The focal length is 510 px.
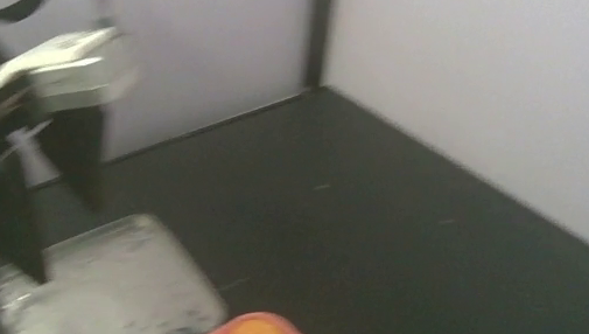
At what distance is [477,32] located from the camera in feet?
2.179

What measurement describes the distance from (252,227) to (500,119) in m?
0.349

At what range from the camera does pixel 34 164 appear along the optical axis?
2.088 feet

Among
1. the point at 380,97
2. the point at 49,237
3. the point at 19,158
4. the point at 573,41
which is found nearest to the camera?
the point at 19,158

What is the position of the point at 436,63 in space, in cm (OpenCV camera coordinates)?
(19.3, -14.3, 72.6)

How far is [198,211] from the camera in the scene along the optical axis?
1.974 ft

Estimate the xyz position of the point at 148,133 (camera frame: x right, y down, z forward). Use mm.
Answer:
(-227, -52, 763)

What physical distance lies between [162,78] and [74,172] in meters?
0.418

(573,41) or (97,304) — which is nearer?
(97,304)

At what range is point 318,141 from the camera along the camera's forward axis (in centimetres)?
74.6

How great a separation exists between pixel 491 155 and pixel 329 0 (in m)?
0.349

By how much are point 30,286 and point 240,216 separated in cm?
24.3

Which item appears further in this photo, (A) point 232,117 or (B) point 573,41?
(A) point 232,117

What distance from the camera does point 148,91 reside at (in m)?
0.726

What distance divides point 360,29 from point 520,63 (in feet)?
0.847

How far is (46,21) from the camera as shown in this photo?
581 mm

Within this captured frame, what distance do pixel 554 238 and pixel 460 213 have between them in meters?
0.105

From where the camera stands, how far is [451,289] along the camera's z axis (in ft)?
1.790

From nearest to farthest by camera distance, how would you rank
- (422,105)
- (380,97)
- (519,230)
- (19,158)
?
(19,158) < (519,230) < (422,105) < (380,97)

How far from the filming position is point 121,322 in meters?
0.462

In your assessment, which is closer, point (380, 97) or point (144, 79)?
point (144, 79)

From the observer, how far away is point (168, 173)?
655 millimetres

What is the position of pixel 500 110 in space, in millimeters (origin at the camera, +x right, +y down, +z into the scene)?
(258, -72, 677)
